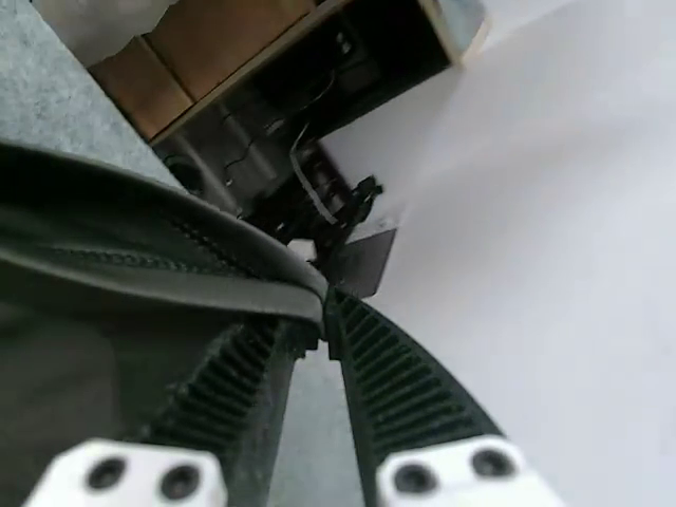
Pixel (x=477, y=161) or pixel (x=505, y=368), farther from camera? pixel (x=477, y=161)
So which is further, pixel (x=618, y=221) or pixel (x=433, y=221)? pixel (x=433, y=221)
Could you check which is nearer to the camera, pixel (x=595, y=423) or pixel (x=414, y=210)? pixel (x=595, y=423)
